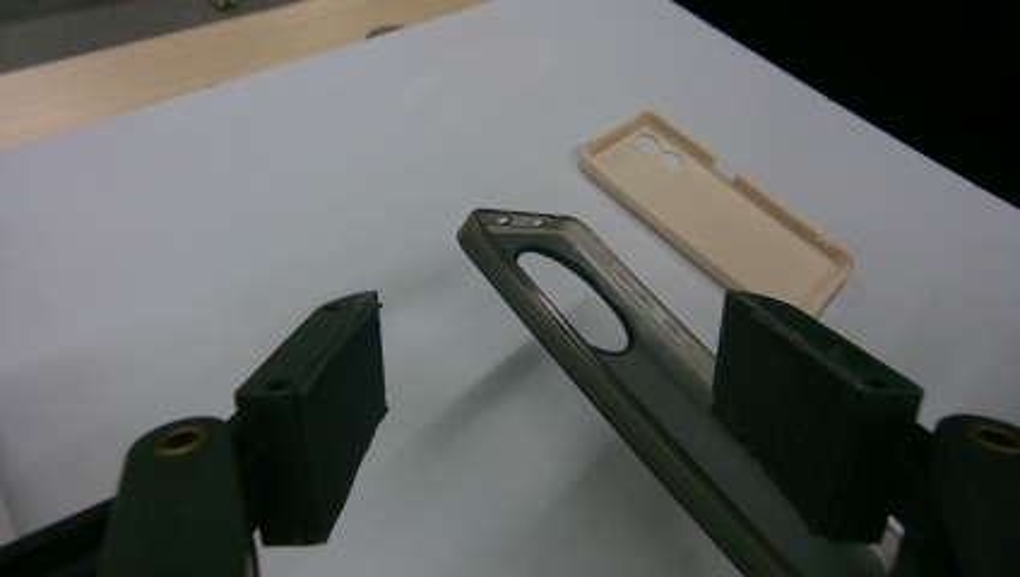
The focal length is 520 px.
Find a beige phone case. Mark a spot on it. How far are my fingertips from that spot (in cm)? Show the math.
Where the fingertips would meet: pixel (554, 323), depth ≈ 11.4 cm
Beige phone case: pixel (722, 205), depth ≈ 32.9 cm
Ahead = object depth − fingertip depth = 32.9 − 11.4 = 21.5 cm
Right of the fingertips ≈ 12.5 cm
Down from the fingertips ≈ -6.0 cm
Straight-line distance = √(ahead² + right² + down²) = √(21.5² + 12.5² + (-6.0)²) = 25.6 cm
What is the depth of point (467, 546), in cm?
20.0
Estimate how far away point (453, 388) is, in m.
0.236
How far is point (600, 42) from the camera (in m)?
0.422
